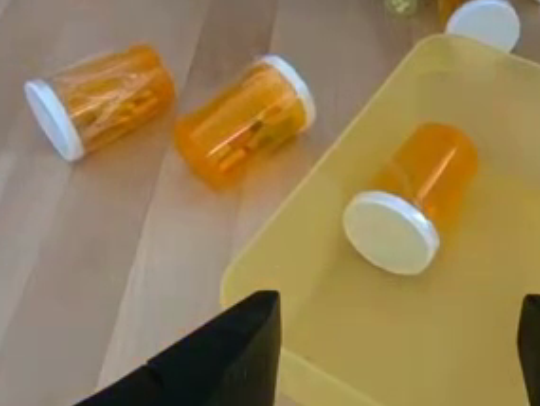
1. How wide do my fingers need to spread to hold the white cap at (389, 230)? (in cm) Round it. Say it as you would aloud.
Five centimetres.
